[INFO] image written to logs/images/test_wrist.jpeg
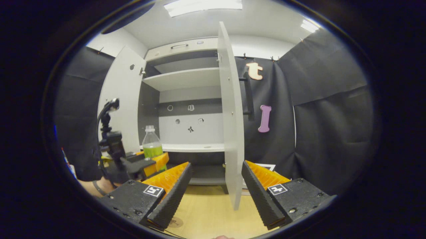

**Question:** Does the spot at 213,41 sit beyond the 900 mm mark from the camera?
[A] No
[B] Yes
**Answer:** A

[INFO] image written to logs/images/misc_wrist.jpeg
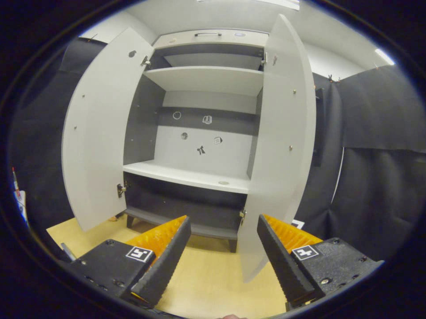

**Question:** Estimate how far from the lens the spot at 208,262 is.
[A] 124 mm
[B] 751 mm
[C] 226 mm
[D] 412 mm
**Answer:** D

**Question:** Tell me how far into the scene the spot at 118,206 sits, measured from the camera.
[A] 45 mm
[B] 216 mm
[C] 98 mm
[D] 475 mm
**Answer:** D

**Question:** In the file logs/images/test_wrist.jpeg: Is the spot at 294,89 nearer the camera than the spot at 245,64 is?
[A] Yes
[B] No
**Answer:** A

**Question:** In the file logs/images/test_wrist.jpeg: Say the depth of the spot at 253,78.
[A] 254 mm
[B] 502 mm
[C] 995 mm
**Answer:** C

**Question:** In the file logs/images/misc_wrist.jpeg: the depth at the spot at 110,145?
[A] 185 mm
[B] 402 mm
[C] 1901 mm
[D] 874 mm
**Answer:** B

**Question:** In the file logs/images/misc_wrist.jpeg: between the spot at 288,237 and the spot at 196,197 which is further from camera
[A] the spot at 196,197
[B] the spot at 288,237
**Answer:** A

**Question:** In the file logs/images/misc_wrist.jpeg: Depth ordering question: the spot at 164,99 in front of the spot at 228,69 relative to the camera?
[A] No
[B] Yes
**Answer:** A

